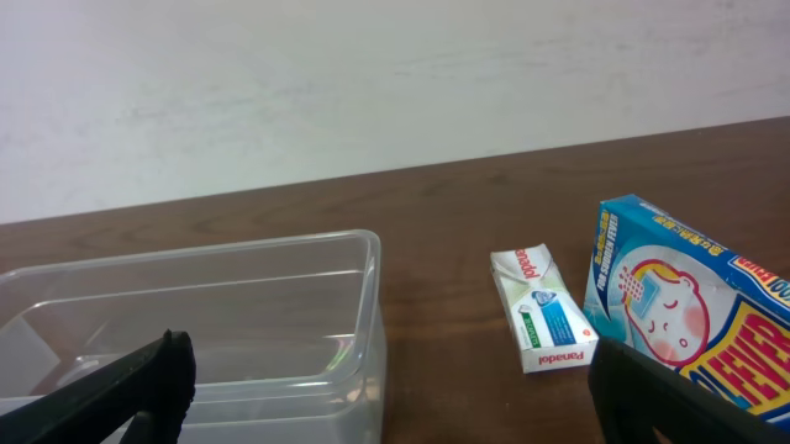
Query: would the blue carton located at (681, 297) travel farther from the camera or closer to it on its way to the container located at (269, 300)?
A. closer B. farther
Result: B
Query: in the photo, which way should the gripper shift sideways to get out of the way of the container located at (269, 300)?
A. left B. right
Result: B
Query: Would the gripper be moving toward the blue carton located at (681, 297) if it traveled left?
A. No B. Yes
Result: A
